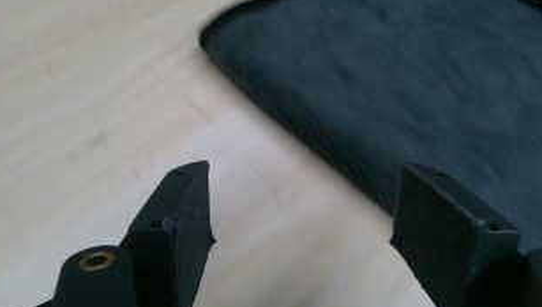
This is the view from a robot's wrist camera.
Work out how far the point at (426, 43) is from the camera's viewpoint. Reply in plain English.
The camera is 213 mm from the point at (426, 43).
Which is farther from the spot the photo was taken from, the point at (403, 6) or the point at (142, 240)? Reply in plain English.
It's the point at (403, 6).
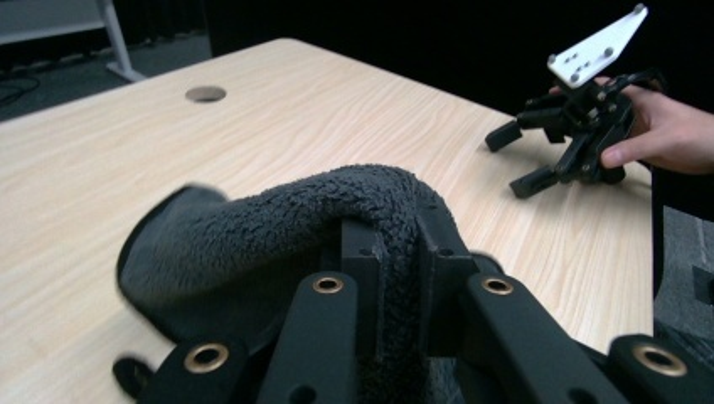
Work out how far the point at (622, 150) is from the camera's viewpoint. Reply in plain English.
The camera is 325 mm from the point at (622, 150).
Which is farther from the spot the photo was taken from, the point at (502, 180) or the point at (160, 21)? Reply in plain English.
It's the point at (160, 21).
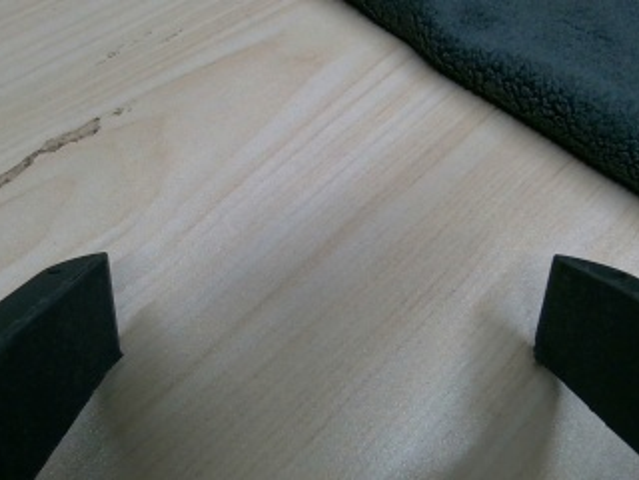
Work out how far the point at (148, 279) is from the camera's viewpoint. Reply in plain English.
The camera is 103 mm from the point at (148, 279).
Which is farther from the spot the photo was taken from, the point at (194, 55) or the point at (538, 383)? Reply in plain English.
It's the point at (194, 55).
